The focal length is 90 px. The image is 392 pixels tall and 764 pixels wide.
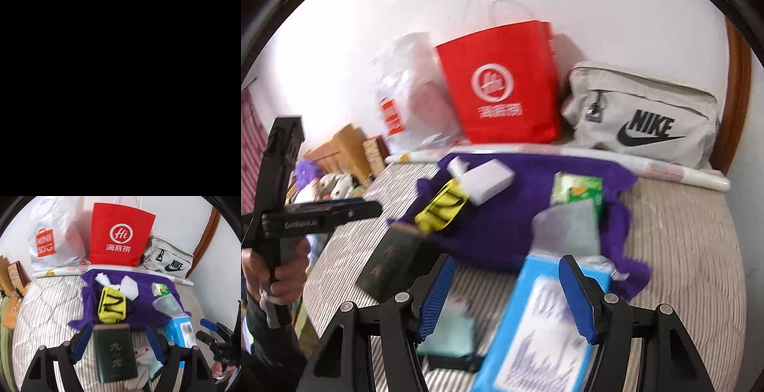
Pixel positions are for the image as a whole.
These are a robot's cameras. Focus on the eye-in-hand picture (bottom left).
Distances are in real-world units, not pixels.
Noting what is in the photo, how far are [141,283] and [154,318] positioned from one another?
0.504 ft

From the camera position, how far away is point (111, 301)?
259mm

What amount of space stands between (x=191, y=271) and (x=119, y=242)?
0.651 meters

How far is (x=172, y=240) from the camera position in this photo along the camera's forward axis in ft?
1.345

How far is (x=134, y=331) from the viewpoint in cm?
25.2

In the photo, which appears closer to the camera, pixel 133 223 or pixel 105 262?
pixel 133 223

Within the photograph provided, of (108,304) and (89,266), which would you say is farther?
(89,266)

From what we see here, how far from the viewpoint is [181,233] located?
360mm

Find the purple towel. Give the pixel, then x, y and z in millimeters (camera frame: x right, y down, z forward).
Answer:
(144, 310), at (85, 33, 294)

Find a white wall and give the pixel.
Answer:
(178, 218)

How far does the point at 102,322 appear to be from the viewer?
0.727 ft

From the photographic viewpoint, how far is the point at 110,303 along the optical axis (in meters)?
0.254

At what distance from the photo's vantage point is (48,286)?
273 millimetres

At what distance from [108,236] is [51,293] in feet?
0.959

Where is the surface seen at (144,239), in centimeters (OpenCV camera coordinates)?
(10.3, -24.7, 30.4)

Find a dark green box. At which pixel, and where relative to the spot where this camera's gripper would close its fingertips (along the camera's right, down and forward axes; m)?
(115, 353), offset (-0.006, 0.063, 0.024)

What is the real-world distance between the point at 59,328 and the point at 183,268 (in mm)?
613

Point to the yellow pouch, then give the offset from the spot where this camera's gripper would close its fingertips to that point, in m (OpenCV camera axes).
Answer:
(112, 307), offset (-0.017, -0.016, 0.117)

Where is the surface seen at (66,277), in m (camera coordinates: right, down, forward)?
(-0.206, -0.090, 0.312)

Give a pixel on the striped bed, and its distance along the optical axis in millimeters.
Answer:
(49,310), 229 millimeters

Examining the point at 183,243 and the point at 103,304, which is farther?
the point at 183,243

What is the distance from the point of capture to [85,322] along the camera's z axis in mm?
203
